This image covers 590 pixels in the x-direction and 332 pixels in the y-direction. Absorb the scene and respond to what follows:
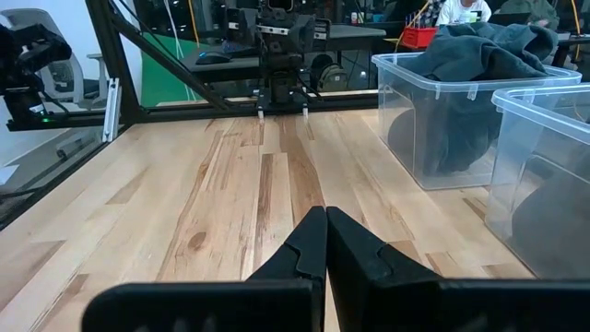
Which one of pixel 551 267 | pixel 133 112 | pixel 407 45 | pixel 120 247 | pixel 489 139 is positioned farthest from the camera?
pixel 407 45

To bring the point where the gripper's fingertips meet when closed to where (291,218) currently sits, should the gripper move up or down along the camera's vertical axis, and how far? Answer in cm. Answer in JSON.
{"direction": "down", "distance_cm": 4.6}

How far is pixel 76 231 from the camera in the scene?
0.359 metres

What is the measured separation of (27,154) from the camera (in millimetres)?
587

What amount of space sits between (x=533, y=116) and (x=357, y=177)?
24.4 cm

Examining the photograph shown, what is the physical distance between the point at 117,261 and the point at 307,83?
56.9 cm

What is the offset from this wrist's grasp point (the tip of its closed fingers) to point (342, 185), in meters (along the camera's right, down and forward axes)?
(0.049, 0.010, 0.323)

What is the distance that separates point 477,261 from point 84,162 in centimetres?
62.7

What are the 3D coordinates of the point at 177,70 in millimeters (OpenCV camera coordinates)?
(-285, -221, 684)

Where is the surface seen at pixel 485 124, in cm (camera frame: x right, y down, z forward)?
(22.1, -5.1, 35.5)

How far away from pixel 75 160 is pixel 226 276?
0.445 meters

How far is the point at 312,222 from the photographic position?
87mm

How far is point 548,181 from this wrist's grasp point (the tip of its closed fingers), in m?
0.237

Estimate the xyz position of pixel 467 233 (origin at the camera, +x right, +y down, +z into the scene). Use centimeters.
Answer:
(18.7, 7.6, 33.1)

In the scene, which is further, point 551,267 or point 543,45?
point 543,45

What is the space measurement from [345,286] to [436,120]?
329mm

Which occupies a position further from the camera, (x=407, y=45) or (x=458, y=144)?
(x=407, y=45)

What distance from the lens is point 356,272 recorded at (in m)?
0.067

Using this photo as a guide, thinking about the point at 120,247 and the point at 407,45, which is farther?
the point at 407,45

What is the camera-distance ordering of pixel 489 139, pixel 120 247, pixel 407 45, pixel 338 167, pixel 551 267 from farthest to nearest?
pixel 407 45 → pixel 338 167 → pixel 489 139 → pixel 120 247 → pixel 551 267

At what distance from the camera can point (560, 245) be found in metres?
0.243

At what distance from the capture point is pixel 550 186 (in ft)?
0.795

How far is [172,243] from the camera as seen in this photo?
0.334 metres

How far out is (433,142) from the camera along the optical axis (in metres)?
0.375

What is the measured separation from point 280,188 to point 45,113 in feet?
2.272

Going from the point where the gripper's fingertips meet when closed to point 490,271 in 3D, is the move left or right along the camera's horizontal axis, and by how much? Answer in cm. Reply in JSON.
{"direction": "right", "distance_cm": 17.2}

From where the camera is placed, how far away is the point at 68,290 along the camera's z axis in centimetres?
27.9
